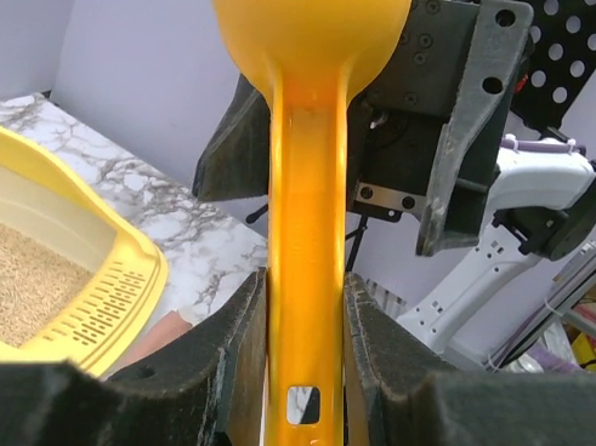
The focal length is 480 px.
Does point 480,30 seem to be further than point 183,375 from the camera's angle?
Yes

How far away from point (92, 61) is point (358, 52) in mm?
948

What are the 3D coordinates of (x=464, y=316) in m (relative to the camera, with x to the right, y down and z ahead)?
(0.203, 0.115, 0.567)

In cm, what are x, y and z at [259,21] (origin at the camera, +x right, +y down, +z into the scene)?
(-1.0, -5.2, 12.2)

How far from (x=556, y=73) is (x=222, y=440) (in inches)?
28.89

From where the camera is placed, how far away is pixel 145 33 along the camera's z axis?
0.885 m

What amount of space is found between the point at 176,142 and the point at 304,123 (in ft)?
2.833

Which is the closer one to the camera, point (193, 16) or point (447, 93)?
point (447, 93)

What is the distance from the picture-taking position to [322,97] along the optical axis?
0.133 metres

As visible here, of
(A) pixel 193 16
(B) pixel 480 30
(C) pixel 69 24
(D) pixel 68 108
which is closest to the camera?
(B) pixel 480 30

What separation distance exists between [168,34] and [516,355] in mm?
891

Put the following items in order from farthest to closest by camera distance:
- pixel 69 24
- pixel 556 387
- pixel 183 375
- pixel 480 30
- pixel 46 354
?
pixel 69 24, pixel 46 354, pixel 480 30, pixel 183 375, pixel 556 387

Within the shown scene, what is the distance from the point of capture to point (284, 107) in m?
0.133

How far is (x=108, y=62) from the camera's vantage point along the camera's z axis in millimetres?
929

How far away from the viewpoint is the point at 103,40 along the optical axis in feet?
2.999

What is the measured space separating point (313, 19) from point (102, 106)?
95.5cm

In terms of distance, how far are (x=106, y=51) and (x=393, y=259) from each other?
2.242ft

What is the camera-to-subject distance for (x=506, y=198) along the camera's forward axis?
40.3 cm

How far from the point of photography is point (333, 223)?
13.3cm

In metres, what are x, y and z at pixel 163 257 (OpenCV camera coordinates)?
(-0.170, 0.044, 0.614)

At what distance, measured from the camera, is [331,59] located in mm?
127

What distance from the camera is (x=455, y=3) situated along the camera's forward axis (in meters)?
0.200

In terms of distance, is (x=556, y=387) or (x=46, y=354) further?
(x=46, y=354)
